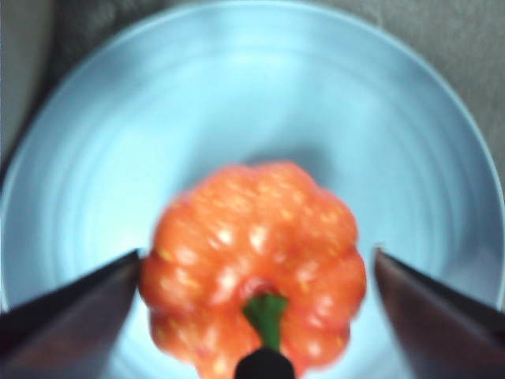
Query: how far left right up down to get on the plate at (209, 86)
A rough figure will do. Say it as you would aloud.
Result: left by two centimetres / up by six centimetres
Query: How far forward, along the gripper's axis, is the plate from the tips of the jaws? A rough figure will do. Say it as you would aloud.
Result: five centimetres
